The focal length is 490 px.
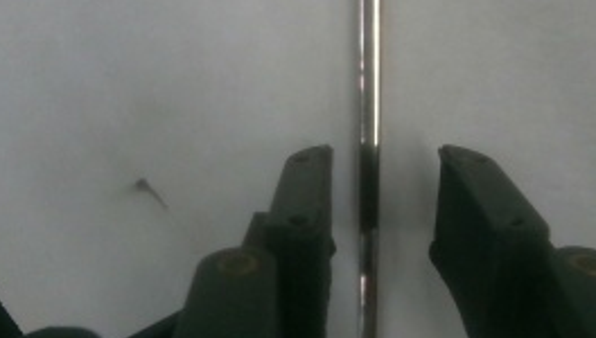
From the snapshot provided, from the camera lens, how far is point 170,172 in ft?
0.391

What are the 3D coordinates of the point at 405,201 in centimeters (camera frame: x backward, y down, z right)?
(-11.7, 0.8, 2.6)

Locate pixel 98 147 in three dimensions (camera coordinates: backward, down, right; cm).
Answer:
(-11.9, -0.5, -4.6)

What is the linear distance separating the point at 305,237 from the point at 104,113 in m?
0.070

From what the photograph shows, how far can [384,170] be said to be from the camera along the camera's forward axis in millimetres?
116

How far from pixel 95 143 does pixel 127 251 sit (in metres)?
0.027

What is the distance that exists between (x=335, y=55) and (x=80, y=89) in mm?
60

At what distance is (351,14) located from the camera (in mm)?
111

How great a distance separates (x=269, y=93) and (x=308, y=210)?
0.048 m

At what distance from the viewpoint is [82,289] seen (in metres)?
0.125

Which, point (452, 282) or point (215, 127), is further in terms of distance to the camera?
point (215, 127)

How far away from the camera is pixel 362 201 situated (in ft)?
0.382

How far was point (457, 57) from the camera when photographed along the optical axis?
0.111 meters

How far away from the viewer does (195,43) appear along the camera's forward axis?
0.114 metres

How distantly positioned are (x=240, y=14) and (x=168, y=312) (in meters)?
0.074

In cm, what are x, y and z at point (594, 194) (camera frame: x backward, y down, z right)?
(-11.3, 0.6, 7.2)

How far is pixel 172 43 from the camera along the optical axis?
0.115 metres

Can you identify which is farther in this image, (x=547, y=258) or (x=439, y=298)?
(x=439, y=298)

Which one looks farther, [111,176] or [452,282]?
[111,176]

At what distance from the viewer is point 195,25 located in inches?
4.48
